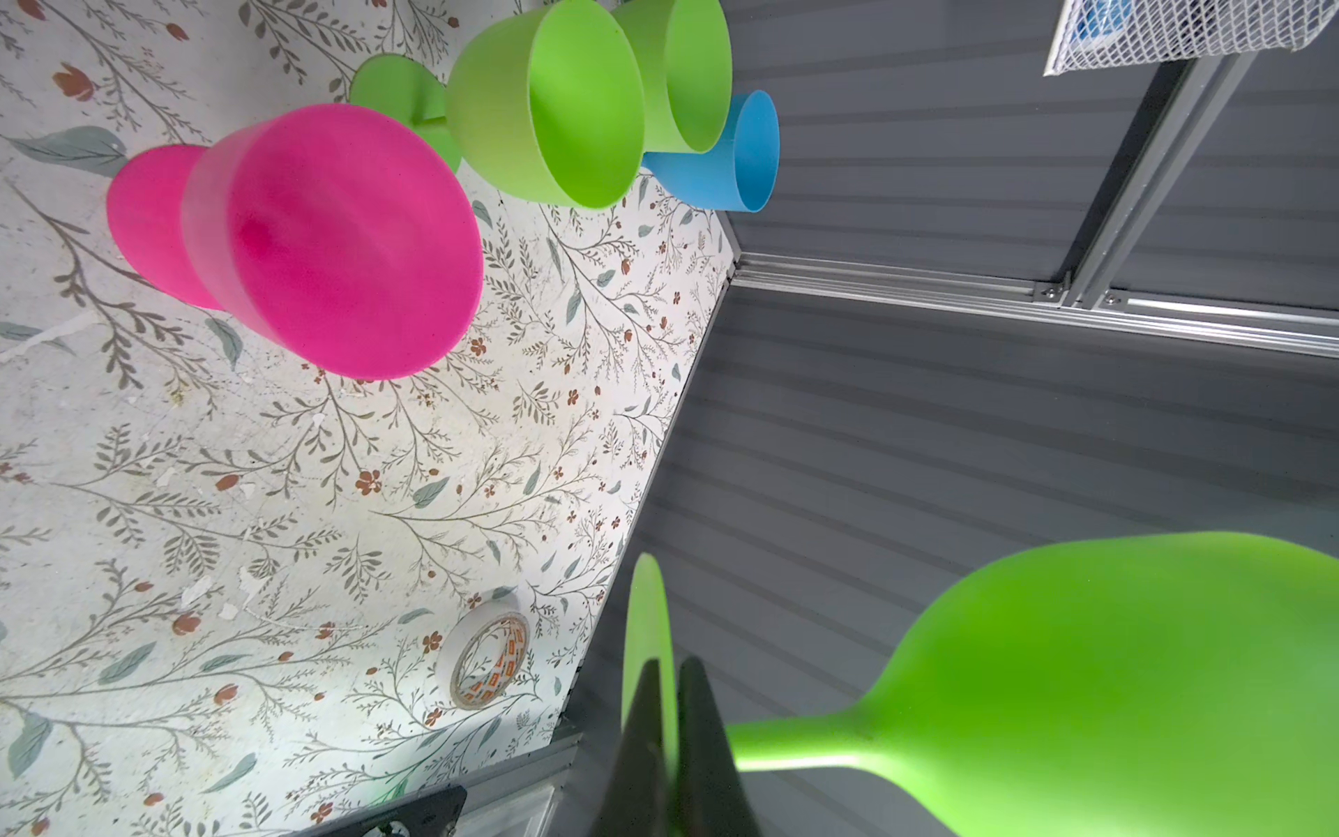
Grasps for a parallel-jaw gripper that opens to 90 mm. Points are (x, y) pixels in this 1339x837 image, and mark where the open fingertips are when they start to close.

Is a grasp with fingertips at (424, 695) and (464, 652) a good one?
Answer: Yes

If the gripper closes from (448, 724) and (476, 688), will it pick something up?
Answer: No

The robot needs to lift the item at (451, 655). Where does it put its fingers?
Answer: [[439, 708], [466, 670]]

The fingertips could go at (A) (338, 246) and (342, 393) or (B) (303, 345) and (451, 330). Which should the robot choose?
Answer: A

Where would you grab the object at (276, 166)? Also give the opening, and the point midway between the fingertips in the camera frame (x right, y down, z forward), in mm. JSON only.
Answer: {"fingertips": [[204, 104], [340, 384]], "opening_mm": 90, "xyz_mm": [-137, -51, 166]}

